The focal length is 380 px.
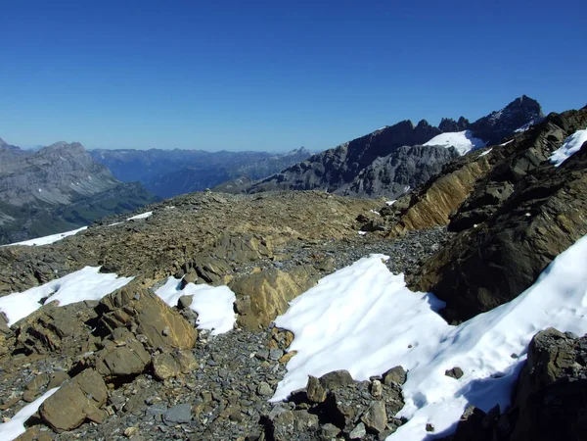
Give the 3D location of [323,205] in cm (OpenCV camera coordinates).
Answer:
(289, -147, 3706)

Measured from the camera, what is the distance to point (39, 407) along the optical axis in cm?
1243

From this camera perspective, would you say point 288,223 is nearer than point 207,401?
No

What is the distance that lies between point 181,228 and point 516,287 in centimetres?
2356

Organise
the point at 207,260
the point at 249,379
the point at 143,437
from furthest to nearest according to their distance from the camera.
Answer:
the point at 207,260
the point at 249,379
the point at 143,437

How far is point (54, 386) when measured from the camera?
1442 centimetres

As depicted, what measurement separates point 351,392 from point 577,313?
21.7ft

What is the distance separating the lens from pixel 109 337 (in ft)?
51.5

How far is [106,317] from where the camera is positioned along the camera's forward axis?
16781 mm

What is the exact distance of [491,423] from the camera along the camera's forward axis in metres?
8.71

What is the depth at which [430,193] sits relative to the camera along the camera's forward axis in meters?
26.8

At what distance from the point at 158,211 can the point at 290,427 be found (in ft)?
101

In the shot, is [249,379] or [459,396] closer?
[459,396]

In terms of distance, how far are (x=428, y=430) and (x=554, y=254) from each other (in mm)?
7471

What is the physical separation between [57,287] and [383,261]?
2001 centimetres

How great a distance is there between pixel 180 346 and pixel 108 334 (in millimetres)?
3816

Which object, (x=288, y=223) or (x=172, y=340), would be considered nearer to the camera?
(x=172, y=340)

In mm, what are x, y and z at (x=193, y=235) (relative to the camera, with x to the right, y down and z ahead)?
(-6990, 1057, 26703)

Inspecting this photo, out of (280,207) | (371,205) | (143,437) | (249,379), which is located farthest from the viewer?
(371,205)

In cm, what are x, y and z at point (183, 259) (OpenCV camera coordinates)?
(-630, 221, 2194)

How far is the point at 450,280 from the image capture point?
49.1 feet

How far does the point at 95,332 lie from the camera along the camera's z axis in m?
17.3

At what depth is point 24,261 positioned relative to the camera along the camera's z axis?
87.1 ft
